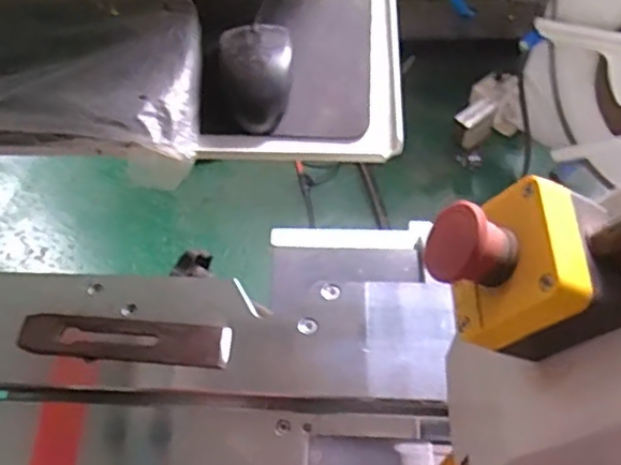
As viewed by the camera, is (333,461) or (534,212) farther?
(333,461)

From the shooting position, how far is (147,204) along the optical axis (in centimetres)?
188.2

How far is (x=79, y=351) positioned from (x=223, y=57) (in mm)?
281

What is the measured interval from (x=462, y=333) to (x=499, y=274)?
3.7 centimetres

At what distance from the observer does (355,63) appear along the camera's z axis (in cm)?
57.2

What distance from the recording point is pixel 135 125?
498 millimetres

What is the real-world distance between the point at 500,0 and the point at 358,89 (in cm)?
164.0

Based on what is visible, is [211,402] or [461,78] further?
[461,78]

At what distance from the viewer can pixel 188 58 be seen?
0.559 m

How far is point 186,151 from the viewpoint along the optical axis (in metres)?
0.517

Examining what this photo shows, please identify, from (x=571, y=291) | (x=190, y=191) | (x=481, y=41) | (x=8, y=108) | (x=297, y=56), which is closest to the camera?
(x=571, y=291)

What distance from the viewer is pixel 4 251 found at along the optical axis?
1802 mm

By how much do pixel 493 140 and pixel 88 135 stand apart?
1.571 meters

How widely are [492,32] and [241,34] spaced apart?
1.668 meters

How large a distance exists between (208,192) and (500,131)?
32.28 inches

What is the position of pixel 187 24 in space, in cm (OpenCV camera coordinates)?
(-10.6, -17.9, 57.8)

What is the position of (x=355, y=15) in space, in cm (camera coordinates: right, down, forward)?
(4.0, -19.5, 61.4)

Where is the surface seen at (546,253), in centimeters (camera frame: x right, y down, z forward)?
(10.5, 0.9, 31.1)

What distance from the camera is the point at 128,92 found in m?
0.518

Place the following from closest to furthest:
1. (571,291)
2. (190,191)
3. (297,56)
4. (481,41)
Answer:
(571,291)
(297,56)
(190,191)
(481,41)

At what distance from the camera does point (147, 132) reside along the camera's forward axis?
500 millimetres

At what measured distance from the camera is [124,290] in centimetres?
61.9
